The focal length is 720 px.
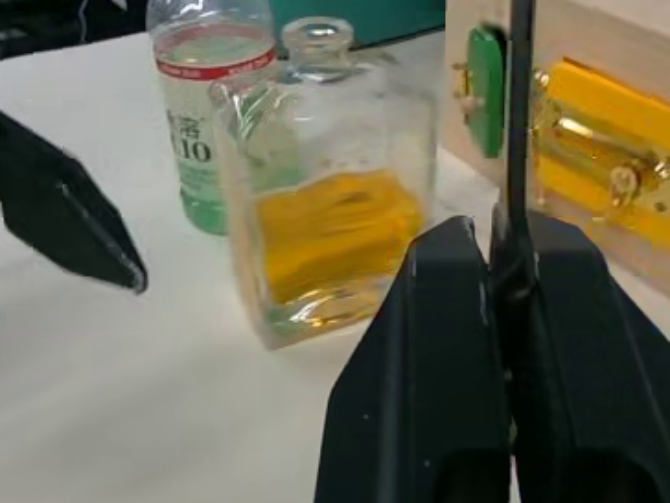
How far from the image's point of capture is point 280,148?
0.306 m

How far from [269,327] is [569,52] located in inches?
8.00

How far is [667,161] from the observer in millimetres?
319

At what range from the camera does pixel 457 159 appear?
0.466 meters

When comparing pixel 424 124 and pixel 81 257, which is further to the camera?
pixel 424 124

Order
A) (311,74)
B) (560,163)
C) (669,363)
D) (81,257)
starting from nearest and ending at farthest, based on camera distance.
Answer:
(669,363) → (81,257) → (311,74) → (560,163)

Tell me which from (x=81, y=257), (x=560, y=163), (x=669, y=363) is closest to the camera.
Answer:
(x=669, y=363)

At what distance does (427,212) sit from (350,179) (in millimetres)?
43

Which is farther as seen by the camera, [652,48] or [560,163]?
[560,163]

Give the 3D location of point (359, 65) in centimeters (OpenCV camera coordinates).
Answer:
(1.1, -8.1, 30.8)

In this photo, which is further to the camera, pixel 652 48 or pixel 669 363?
pixel 652 48

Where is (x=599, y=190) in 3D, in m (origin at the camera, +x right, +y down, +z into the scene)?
(0.135, -0.031, 0.357)

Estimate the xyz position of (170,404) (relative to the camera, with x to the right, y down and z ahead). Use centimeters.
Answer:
(-6.8, 6.3, 31.9)

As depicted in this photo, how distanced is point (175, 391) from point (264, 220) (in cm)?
8.2

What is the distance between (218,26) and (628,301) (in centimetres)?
31.7

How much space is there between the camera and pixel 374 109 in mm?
303

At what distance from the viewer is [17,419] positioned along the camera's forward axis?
31.6cm

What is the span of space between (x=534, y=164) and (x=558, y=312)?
339mm

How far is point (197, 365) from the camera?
337 mm

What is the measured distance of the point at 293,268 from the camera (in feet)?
1.078

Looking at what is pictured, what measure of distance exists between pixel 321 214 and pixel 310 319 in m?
0.052

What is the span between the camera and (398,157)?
0.312 metres

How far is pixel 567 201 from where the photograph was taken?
1.247ft
